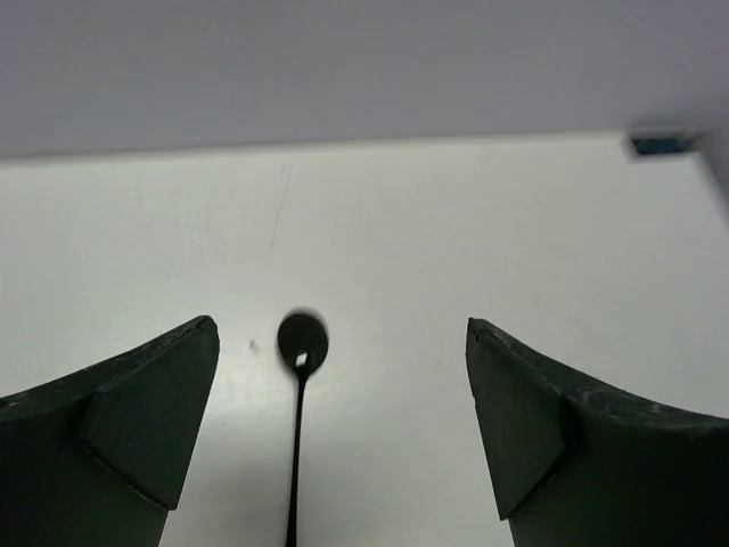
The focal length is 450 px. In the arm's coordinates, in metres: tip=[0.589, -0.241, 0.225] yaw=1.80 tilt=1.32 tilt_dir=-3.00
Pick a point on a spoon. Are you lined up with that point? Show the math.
Spoon: at (302, 345)
Where the gripper would land if it went straight down: (264, 407)
Offset right in the image ~ 0.023 m
Offset up in the image ~ 0.045 m
Image right, in the arm's axes = (cos(yaw), sin(yaw)) = (cos(1.80), sin(1.80)) = (-0.227, 0.974)
Image up, in the arm's axes = (-sin(yaw), cos(yaw)) = (-0.974, -0.227)
Move = offset right * image right + offset up * image up = 0.023 * (-0.227, 0.974) + 0.045 * (-0.974, -0.227) = (-0.049, 0.012) m
Target = tip + move = (0.589, -0.241) + (-0.049, 0.012) = (0.540, -0.229) m
Distance to move = sqrt((-0.049)**2 + 0.012**2) = 0.050 m
Lined up (within 0.02 m)? 0.050 >= 0.02, so no
